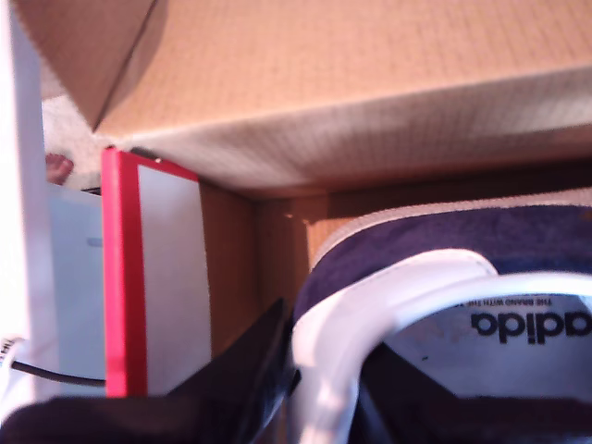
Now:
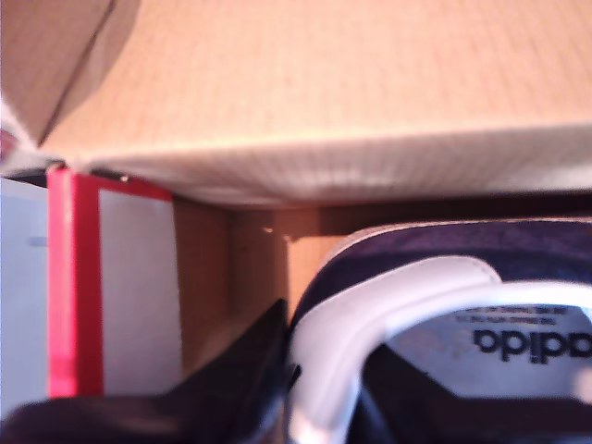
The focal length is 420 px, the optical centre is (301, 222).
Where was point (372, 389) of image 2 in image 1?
on the gripper
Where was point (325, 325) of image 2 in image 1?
moved
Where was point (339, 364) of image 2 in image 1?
moved
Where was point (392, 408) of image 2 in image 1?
on the gripper
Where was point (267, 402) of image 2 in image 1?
on the gripper
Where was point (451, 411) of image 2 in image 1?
on the gripper
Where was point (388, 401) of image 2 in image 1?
on the gripper
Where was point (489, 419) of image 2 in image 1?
on the gripper
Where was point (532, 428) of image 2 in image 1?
on the gripper
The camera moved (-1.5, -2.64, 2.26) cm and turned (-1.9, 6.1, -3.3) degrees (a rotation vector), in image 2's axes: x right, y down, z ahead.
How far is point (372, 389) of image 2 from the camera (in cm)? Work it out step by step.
In image 1: it moves with the camera, so can't triangulate
Depth by eye ≈ 8.2 cm
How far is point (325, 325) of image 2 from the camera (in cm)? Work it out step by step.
In image 1: it moved, so can't triangulate
Depth by eye ≈ 8.8 cm
